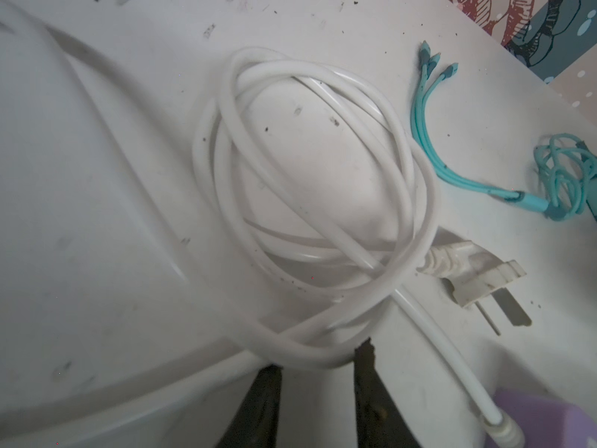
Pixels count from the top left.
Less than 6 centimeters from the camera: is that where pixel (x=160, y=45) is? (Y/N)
N
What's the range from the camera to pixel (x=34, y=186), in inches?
approximately 4 inches
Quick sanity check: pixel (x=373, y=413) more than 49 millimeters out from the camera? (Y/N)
Y
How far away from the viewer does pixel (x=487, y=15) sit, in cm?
approximately 30 centimeters
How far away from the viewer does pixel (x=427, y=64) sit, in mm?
approximately 195 millimeters
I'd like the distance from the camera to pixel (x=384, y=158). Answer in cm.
approximately 14 centimeters
